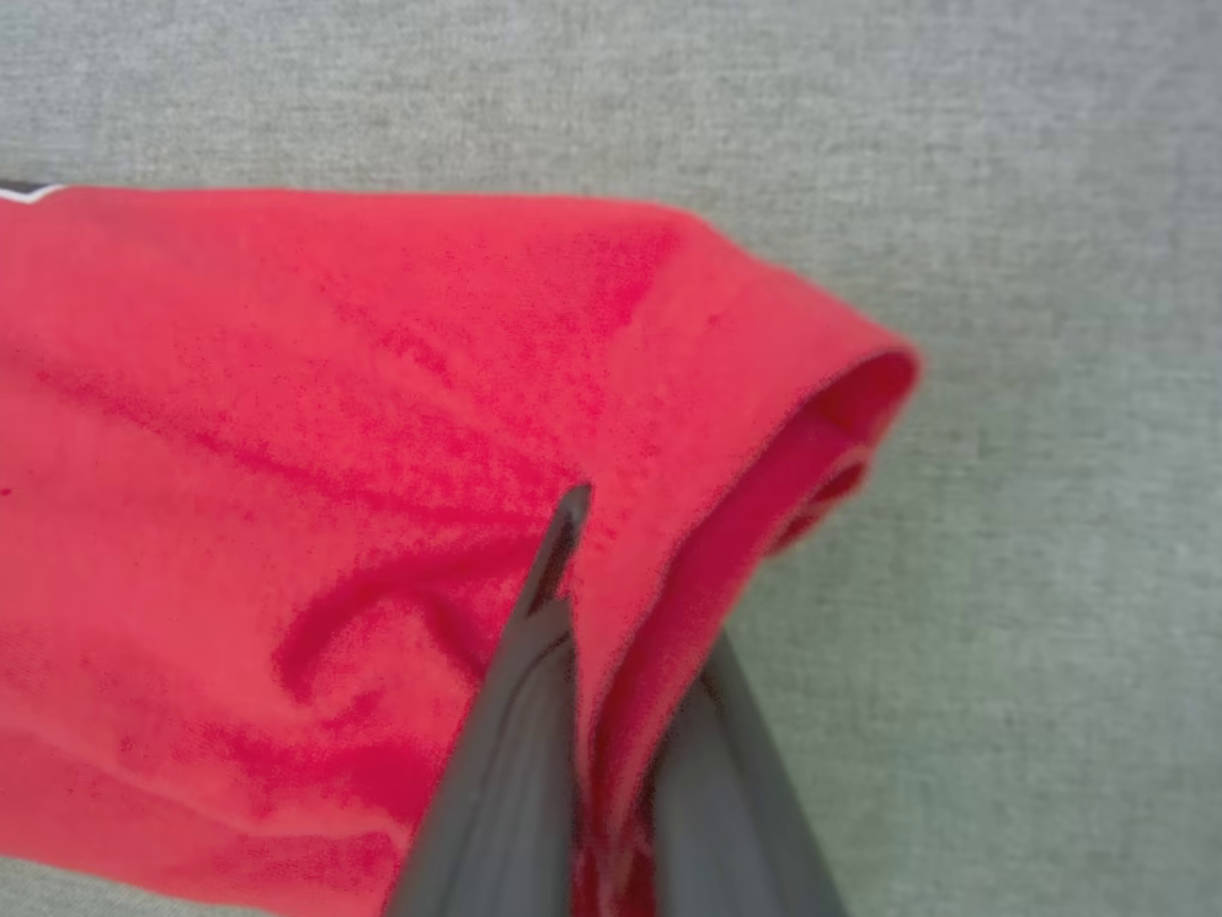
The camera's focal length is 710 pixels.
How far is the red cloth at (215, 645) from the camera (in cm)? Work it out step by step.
True size: about 13.8 cm
Edge pixels: (163, 890), (313, 193)
Apparent size = sqrt((313 - 163)^2 + (890 - 193)^2) = 713 px
Depth = focal length * true size / apparent size = 710 * 13.8 / 713 = 13.7 cm
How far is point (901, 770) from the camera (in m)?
0.115
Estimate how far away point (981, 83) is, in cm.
11.4
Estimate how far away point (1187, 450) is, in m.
0.109
